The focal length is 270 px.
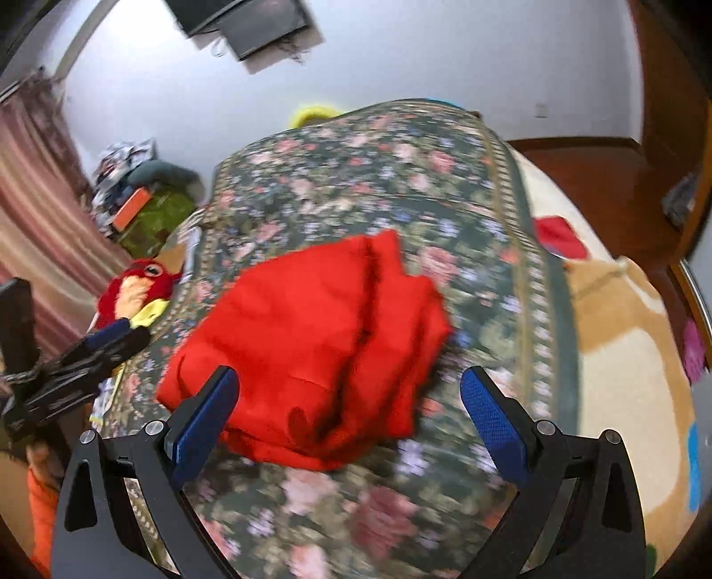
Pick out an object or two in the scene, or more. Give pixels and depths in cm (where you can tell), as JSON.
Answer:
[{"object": "small red cloth", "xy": [558, 238], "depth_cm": 30.9}, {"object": "red garment", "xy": [321, 338], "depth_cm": 22.6}, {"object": "tan blanket", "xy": [622, 357]}]

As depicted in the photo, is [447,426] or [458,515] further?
[447,426]

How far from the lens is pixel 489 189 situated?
0.41 meters

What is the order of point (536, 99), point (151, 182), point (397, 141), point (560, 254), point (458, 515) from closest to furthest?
point (458, 515), point (560, 254), point (397, 141), point (536, 99), point (151, 182)

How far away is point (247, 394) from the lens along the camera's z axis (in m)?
0.19

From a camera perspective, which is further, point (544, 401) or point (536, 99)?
point (536, 99)

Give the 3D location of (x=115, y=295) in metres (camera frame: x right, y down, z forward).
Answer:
(-0.688, 0.001, 0.596)

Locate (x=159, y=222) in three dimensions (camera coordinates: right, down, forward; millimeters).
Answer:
(-1146, -438, 1339)

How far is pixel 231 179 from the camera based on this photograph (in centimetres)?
62.5

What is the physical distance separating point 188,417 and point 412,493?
0.577ft

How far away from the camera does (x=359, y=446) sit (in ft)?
0.64

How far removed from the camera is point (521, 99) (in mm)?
962

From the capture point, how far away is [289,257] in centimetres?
31.5

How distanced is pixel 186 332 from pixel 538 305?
602mm

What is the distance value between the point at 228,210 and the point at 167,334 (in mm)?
322

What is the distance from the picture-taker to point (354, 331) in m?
0.22

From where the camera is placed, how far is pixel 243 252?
608 mm

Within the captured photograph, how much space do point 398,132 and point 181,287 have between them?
60.6 cm
